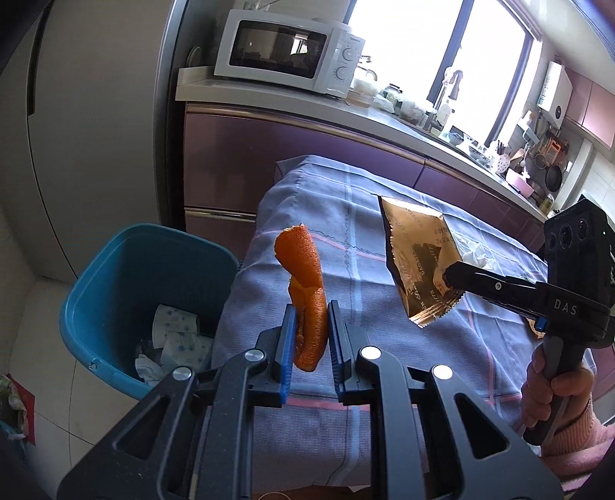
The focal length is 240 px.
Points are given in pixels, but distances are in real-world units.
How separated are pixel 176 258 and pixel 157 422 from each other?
26.0 cm

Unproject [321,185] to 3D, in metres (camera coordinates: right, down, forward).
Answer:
(0.015, -0.092, 0.331)

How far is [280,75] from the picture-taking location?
0.58m

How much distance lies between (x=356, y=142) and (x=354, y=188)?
0.30m

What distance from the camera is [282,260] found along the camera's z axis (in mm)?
136

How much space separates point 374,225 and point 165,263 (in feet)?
0.93

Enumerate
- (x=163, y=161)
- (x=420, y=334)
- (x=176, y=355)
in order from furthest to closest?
(x=163, y=161) → (x=176, y=355) → (x=420, y=334)

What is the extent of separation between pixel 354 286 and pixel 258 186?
51.6cm

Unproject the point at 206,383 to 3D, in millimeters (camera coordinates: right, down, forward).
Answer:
(-38, 49, 71)

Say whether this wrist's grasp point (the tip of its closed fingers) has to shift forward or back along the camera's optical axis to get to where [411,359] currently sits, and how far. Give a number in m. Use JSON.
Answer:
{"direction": "forward", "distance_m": 0.043}

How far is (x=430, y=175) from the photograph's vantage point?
68.5 cm

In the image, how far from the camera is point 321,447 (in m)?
0.11

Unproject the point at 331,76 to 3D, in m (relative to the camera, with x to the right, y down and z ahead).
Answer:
(0.067, -0.549, 0.603)

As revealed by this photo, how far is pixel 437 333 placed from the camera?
7.80 inches

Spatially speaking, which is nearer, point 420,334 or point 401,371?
point 401,371

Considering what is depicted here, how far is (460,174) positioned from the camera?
701 mm

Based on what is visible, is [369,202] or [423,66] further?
[423,66]

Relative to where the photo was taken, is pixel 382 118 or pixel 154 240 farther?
pixel 382 118

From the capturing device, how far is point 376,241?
0.28 m

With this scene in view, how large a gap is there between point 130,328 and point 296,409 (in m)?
0.31

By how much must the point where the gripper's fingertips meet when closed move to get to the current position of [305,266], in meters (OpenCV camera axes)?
(-0.003, -0.025, 0.004)

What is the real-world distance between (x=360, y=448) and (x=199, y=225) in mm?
728

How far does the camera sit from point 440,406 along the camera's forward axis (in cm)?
5.2

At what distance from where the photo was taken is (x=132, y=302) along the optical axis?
0.28 m

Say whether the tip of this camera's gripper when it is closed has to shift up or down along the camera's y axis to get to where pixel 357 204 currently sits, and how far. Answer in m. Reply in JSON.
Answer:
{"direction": "up", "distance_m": 0.098}

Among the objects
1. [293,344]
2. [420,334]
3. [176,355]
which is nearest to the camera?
[293,344]

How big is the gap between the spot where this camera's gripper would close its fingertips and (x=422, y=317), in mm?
70
